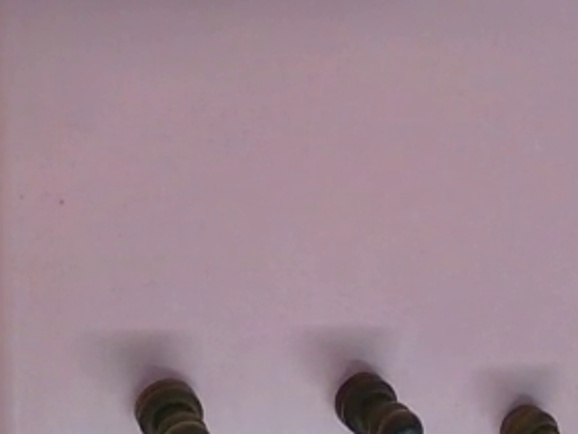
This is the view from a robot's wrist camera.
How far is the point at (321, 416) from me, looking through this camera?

Roughly 211 mm.

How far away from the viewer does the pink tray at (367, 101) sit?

Roughly 204 mm.

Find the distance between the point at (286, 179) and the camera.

Roughly 200 mm.

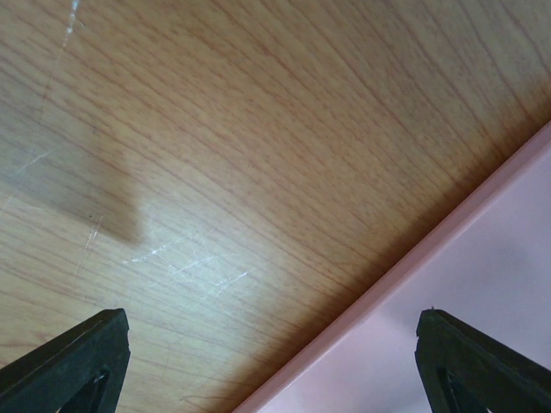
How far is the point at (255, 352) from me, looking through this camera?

Roughly 153 mm.

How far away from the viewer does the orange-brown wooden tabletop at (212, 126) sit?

Roughly 100 mm.

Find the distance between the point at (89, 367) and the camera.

Roughly 74 mm.

